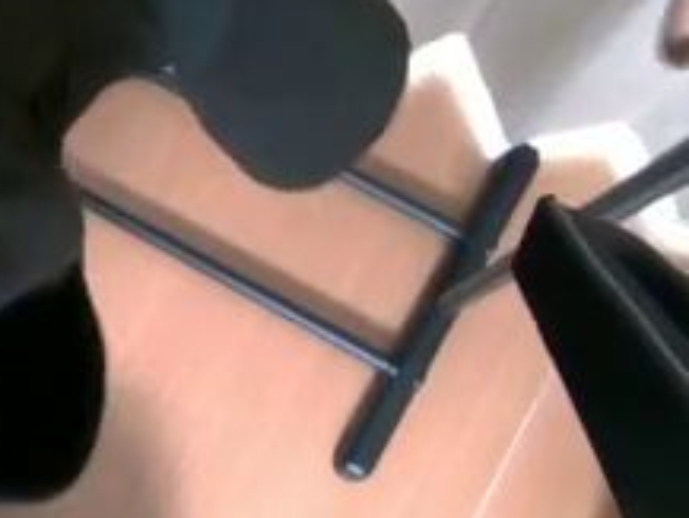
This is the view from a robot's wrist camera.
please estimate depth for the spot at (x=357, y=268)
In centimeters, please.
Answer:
119.1 centimeters
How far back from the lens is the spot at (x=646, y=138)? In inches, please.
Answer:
47.9 inches
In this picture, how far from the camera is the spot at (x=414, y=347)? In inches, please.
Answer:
45.5 inches
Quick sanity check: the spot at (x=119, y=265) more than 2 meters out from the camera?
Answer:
no
